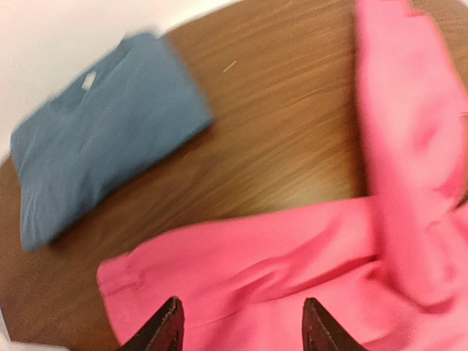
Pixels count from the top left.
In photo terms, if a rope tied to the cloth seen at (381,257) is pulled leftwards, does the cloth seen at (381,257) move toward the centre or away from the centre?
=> toward the centre
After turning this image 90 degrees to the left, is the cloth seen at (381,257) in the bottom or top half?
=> top
